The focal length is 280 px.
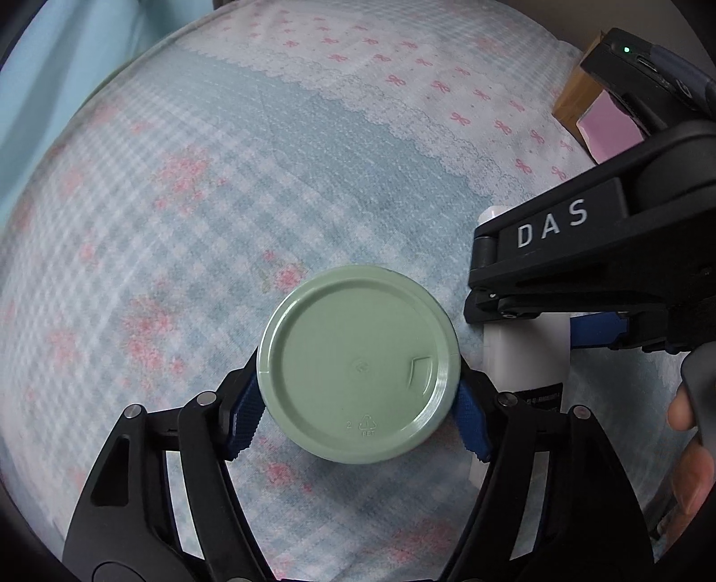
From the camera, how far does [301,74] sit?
0.183 m

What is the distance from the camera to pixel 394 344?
89mm

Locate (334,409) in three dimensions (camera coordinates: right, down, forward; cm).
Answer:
(-0.8, 4.4, 8.1)

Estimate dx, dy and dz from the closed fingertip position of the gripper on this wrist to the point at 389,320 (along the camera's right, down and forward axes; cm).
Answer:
(1.0, -1.9, -3.9)

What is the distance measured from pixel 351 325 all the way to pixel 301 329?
16 mm

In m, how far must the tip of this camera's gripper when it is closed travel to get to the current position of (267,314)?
0.048

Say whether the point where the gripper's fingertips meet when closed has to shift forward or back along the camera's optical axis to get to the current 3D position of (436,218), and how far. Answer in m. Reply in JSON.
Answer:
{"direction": "forward", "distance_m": 0.024}

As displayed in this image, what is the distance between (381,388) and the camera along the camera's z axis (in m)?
0.084

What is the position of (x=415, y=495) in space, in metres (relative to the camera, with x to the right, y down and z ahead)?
(0.029, 0.116, 0.108)

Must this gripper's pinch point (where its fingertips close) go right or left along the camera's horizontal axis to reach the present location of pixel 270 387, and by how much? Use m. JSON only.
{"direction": "left", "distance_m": 0.028}

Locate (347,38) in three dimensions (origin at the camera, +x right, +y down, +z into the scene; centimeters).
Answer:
(-1.2, -23.9, 20.4)

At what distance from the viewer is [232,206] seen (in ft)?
0.476

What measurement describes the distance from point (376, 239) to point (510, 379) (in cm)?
10.1

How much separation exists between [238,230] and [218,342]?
0.201 feet

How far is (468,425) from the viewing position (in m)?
0.076

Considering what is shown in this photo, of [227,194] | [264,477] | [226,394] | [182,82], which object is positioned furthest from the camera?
[182,82]

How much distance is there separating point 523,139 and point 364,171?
145 millimetres

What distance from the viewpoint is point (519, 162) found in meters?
0.174

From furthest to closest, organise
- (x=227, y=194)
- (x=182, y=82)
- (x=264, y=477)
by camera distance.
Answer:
(x=182, y=82) > (x=227, y=194) > (x=264, y=477)

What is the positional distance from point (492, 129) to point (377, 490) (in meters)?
0.256

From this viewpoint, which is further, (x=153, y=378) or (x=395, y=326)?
(x=153, y=378)

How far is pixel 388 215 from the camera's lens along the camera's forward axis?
5.98 inches

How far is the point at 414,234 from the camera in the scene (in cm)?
14.9

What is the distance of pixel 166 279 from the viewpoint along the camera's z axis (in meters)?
0.130

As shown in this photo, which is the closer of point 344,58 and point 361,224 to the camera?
point 361,224

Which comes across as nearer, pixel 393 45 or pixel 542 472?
pixel 542 472
